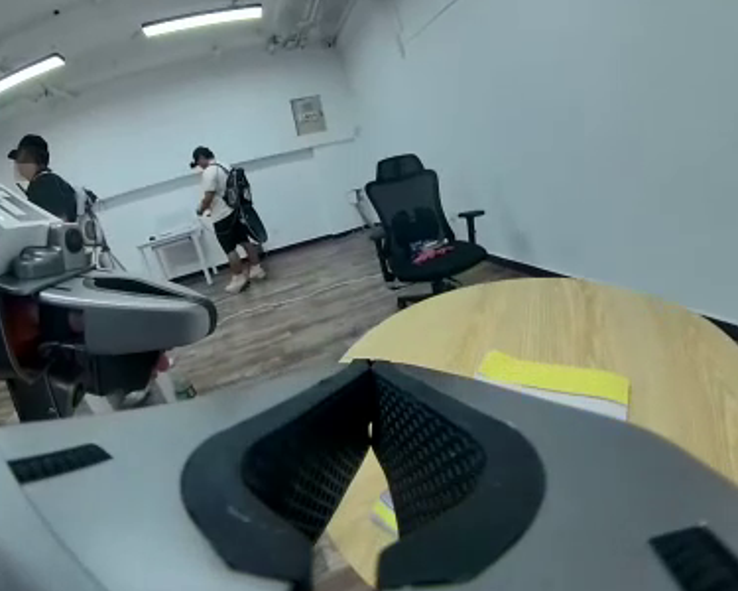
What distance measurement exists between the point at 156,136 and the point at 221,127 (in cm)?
92.6

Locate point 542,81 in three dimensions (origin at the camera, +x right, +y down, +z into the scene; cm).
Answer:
(102.4, -117.5, 126.8)

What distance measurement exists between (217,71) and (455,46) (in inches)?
130.61

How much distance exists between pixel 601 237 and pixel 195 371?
2646 mm

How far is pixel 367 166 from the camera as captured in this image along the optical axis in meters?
4.027

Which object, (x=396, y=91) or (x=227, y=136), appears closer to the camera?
(x=396, y=91)

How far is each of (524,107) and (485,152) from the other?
508mm

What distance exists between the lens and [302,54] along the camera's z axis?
10.801ft

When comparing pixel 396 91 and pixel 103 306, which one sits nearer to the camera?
pixel 103 306

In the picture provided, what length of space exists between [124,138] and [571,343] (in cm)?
489.9

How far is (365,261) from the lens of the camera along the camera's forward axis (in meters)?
3.214

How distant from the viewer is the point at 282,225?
13.603 feet

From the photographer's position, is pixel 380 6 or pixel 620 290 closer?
pixel 620 290

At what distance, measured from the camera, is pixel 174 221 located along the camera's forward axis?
3.599 meters

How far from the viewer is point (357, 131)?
3882 millimetres

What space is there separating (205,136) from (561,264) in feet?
14.152

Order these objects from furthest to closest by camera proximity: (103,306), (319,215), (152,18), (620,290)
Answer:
(319,215) > (152,18) > (620,290) > (103,306)

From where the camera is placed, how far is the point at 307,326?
7.219ft

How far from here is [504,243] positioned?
86.08 inches

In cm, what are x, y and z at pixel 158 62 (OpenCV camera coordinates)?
(-290.0, -294.2, 266.0)

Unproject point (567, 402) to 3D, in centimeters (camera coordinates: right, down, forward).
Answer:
(21.5, 12.7, 29.7)

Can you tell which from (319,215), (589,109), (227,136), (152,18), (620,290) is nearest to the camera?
(620,290)

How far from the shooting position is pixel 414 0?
174.4 cm
